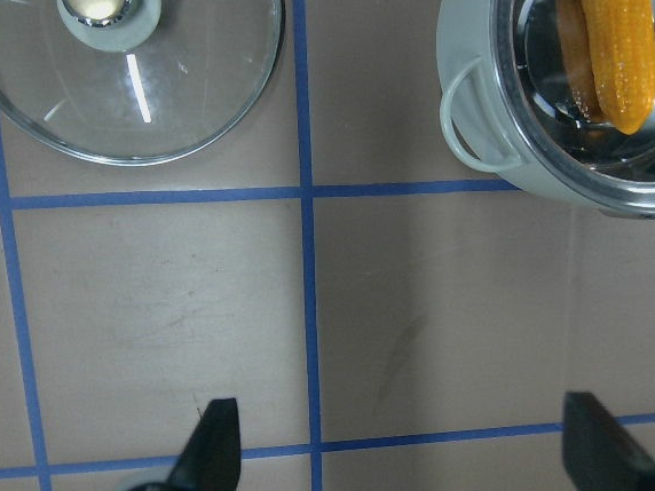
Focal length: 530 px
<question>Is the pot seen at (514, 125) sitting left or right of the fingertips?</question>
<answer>Right, that's it.</answer>
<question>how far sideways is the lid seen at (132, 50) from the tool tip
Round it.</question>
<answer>Close to 19 centimeters to the left.</answer>
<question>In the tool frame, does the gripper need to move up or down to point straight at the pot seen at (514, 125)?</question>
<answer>You'd move up.</answer>
